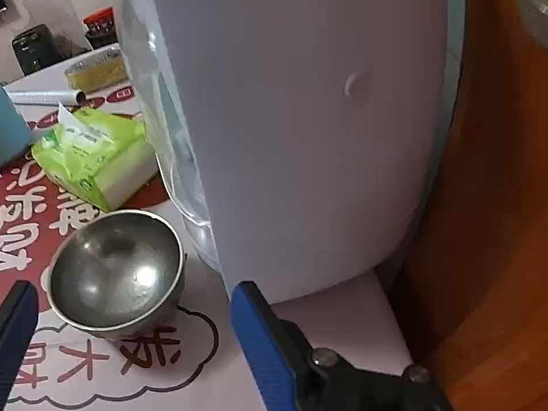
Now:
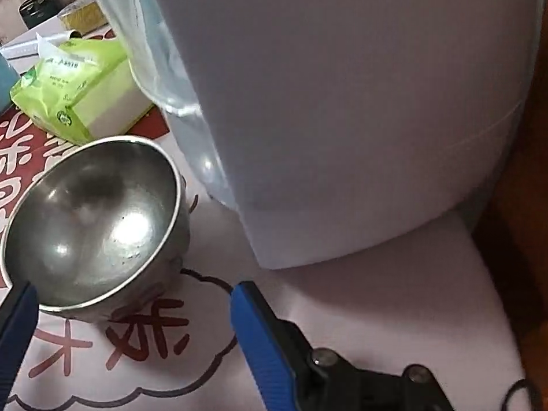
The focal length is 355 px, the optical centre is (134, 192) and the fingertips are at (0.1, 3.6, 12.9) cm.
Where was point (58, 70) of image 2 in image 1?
[79, 141]
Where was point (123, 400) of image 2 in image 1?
[134, 395]
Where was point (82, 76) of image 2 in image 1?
[101, 151]
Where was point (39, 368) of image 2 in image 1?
[67, 375]
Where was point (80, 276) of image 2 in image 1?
[106, 308]
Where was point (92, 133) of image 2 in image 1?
[106, 197]
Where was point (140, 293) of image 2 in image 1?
[151, 323]
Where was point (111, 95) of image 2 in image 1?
[124, 169]
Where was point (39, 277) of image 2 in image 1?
[76, 307]
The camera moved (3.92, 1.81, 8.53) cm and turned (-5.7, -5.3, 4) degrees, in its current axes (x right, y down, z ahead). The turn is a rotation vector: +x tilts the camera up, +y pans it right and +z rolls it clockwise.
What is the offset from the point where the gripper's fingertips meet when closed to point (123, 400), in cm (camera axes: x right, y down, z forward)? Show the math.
Same point in image 1: (134, 395)
Lens distortion: too large to triangulate
Estimated depth ≈ 16.9 cm
Right of the camera ≈ -0.6 cm
Down from the camera ≈ 11.3 cm
Offset = (right, down, depth) − fingertips = (-0.6, 11.3, 16.9) − (0.1, 3.6, 12.9) = (-0.7, 7.7, 4.0) cm
If I closed now, would that point be between the fingertips? no
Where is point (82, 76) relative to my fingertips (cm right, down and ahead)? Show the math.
Same point in image 1: (101, 151)
Lens distortion: small
Without the rotation = (101, 151) rotated by (5.7, 5.3, -4) degrees = (130, 116)
Shift in x = 130 − 82 = 48 px
Pixels from centre = 130 − 134 = -4 px
Depth = (focal length × move right − pixels from centre × move ahead) ÷ shift = (355 × 3.92 − (-4) × 8.53) ÷ 48 = (1391.6 − (-34.12)) ÷ 48 = 1425.72 ÷ 48 = 29.7 cm
Right of the camera ≈ -4.6 cm
Down from the camera ≈ -10.2 cm
Offset = (right, down, depth) − fingertips = (-4.6, -10.2, 29.7) − (0.1, 3.6, 12.9) = (-4.7, -13.8, 16.8) cm
If I closed now, would that point be between the fingertips? no
